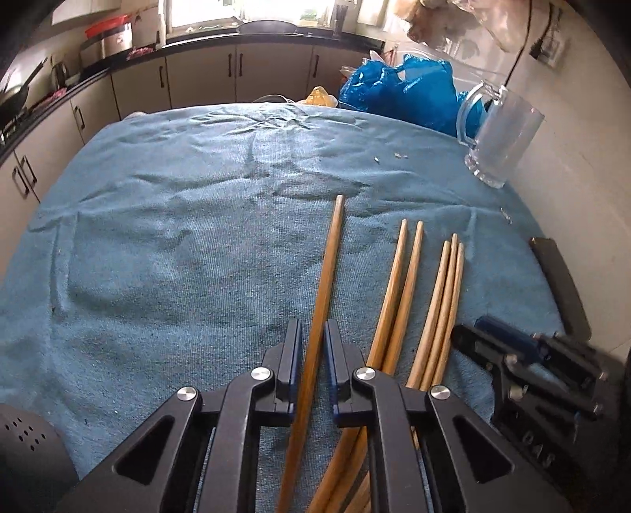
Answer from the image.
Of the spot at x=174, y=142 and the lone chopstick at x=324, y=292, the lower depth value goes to the lone chopstick at x=324, y=292.
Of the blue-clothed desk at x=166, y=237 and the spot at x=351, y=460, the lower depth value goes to the spot at x=351, y=460.
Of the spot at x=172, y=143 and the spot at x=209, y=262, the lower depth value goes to the spot at x=209, y=262.
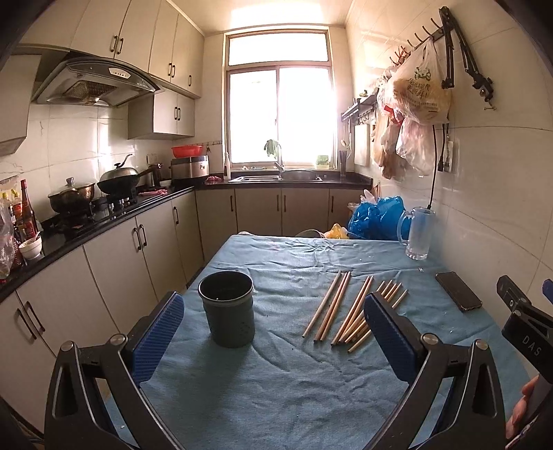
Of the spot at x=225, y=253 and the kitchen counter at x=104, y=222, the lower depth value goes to the spot at x=225, y=253.
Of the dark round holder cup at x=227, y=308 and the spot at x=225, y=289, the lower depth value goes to the dark round holder cup at x=227, y=308.
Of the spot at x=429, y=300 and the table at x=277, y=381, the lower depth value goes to the table at x=277, y=381.
